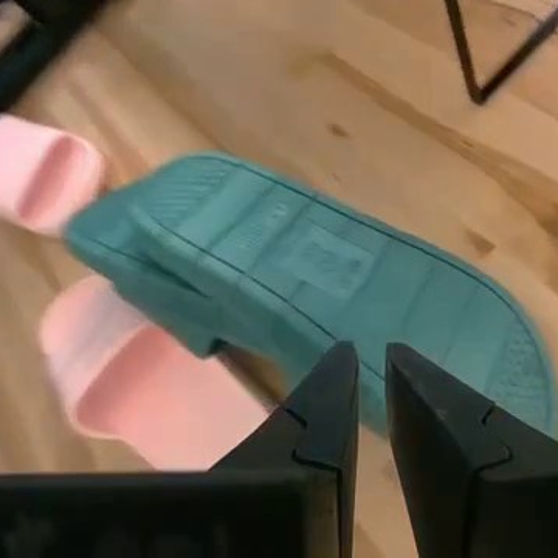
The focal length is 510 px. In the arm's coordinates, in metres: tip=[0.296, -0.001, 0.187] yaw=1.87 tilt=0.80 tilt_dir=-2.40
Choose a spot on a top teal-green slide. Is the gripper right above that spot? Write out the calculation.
Top teal-green slide: pixel (307, 287)
Going straight down, the gripper lands at: (500, 422)
Gap right in the picture ≈ -0.076 m
Gap up in the picture ≈ 0.061 m
Picture right, in the arm's axes = (cos(yaw), sin(yaw)) = (cos(1.87), sin(1.87)) = (-0.295, 0.956)
Picture up, in the arm's axes = (-sin(yaw), cos(yaw)) = (-0.956, -0.295)
Move = gap right × picture right + gap up × picture up = -0.076 × (-0.295, 0.956) + 0.061 × (-0.956, -0.295) = (-0.036, -0.091) m
New position = tip + move = (0.296, -0.001) + (-0.036, -0.091) = (0.260, -0.092) m
Length of the move = √((-0.036)² + (-0.091)²) = 0.098 m
Lined up (within 0.02 m)? 0.098 ≥ 0.02, so no
